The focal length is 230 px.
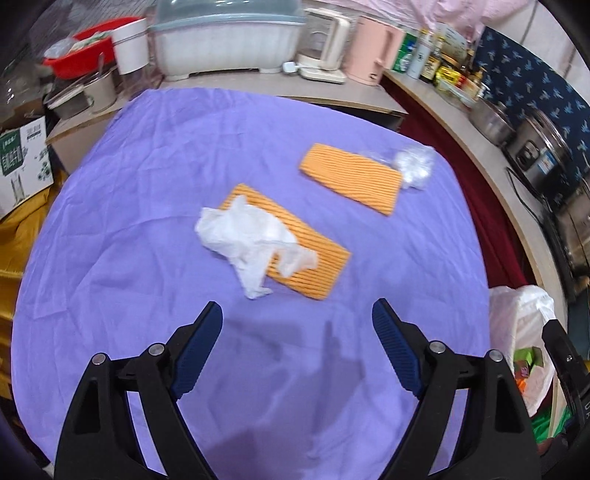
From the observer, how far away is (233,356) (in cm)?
16.7

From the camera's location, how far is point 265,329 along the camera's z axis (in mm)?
184

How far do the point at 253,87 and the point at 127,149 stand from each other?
338 millimetres

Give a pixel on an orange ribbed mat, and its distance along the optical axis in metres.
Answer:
[332, 258], 0.215 metres

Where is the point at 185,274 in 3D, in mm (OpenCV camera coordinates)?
(-102, 32, 190)

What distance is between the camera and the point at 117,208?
203 millimetres

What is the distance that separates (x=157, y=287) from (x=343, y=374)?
18.8cm

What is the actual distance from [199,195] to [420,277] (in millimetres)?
277

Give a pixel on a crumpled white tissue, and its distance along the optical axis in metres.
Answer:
[251,240], 0.184 metres

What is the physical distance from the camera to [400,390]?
0.175 metres

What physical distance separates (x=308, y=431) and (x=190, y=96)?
51.6 centimetres

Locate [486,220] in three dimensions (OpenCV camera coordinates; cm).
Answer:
(51.1, -5.2, 44.9)

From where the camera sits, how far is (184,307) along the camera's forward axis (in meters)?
0.176

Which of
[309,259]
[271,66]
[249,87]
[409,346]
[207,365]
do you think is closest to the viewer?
[409,346]

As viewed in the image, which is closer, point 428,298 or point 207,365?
point 207,365

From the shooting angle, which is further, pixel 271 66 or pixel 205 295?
pixel 271 66

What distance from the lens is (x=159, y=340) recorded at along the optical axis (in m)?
0.157

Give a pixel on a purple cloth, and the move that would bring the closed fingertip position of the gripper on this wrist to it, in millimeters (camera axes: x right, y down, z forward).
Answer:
(148, 207), offset (-165, -71, 82)

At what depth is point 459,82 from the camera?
62.3 cm

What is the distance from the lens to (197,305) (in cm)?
18.0
